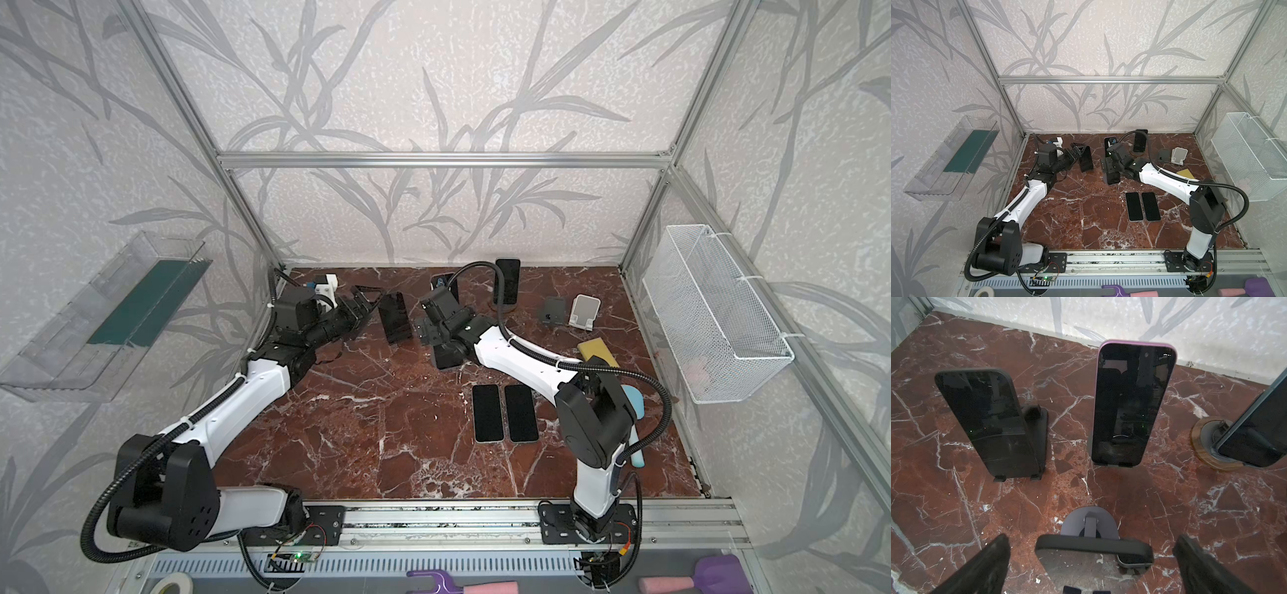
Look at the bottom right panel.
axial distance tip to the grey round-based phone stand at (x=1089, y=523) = 4 inches
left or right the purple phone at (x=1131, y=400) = right
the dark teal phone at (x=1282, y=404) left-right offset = 8 inches to the right
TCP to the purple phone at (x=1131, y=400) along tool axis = 5 inches
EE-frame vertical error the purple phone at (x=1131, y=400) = 2 inches up
